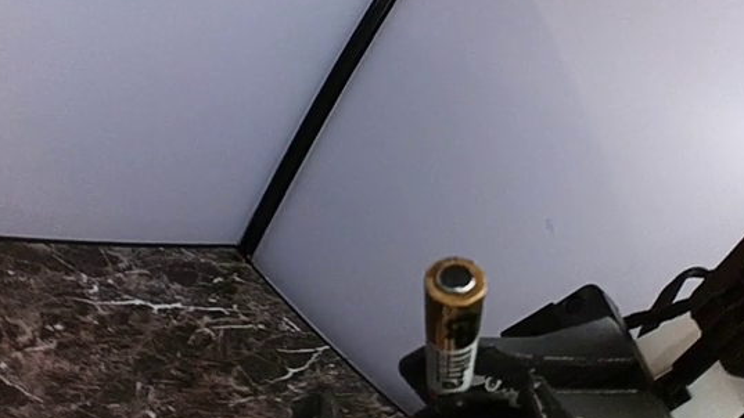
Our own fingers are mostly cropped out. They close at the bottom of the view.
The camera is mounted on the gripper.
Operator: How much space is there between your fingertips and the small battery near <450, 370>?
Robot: About 0.5 in from the small battery near <450, 370>.
